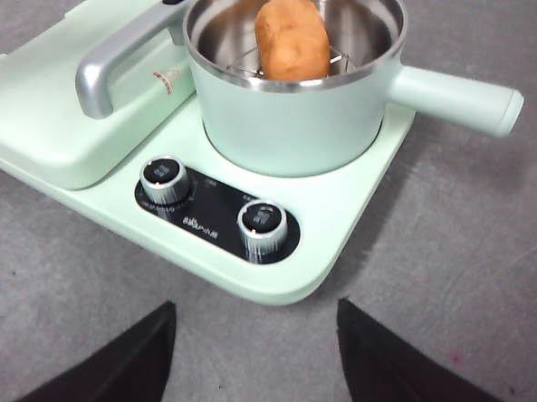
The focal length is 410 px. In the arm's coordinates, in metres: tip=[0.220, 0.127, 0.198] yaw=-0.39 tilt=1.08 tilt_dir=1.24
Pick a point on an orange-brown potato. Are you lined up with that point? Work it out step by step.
Orange-brown potato: pixel (292, 37)
Going straight down, the gripper lands: below the image
Gap right in the image ≈ 0.023 m
Gap up in the image ≈ 0.223 m
Image right, in the arm's axes = (cos(yaw), sin(yaw)) = (cos(-0.39), sin(-0.39)) = (0.925, -0.380)
Image up, in the arm's axes = (-sin(yaw), cos(yaw)) = (0.380, 0.925)
Move = gap right × image right + gap up × image up = 0.023 × (0.925, -0.380) + 0.223 × (0.380, 0.925) = (0.106, 0.198) m
New position = tip + move = (0.220, 0.127) + (0.106, 0.198) = (0.326, 0.325) m
Length of the move = √(0.106² + 0.198²) = 0.225 m
Lined up (within 0.02 m)? 0.225 ≥ 0.02, so no
